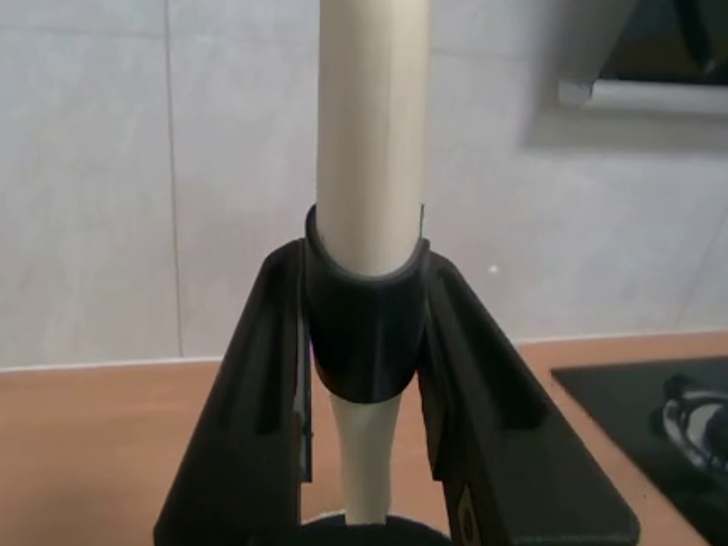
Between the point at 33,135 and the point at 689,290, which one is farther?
the point at 689,290

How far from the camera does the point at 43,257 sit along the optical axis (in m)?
0.615

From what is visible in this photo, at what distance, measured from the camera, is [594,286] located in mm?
868

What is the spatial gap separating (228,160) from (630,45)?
16.85 inches

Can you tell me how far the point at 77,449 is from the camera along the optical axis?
20.51 inches

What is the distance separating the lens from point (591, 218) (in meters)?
0.803

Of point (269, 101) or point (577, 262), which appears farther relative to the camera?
point (577, 262)

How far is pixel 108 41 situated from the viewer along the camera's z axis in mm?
535

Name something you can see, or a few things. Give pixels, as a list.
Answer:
- knife (373, 131)

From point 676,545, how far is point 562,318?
0.386m

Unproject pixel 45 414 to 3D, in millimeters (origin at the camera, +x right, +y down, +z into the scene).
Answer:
(-343, 151, 558)

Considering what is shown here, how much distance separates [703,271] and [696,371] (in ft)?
0.562

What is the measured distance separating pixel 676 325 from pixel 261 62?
31.69 inches

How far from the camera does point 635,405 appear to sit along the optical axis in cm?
74.9

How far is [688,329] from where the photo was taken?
982mm

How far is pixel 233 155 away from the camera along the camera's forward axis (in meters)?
0.622

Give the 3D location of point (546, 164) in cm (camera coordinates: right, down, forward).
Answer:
(23.4, -14.1, 74.0)
